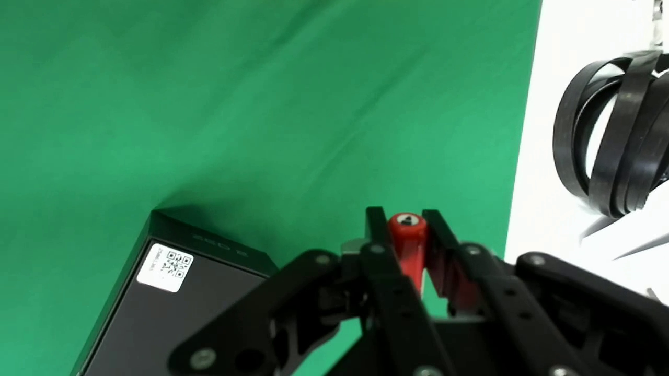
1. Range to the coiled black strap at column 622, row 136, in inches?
19.6
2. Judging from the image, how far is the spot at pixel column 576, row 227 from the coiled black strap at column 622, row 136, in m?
0.137
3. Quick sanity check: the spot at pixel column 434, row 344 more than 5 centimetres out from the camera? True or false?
true
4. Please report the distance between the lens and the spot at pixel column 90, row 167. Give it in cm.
27.8
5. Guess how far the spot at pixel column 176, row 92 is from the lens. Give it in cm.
29.3
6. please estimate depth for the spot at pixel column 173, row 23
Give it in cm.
28.4
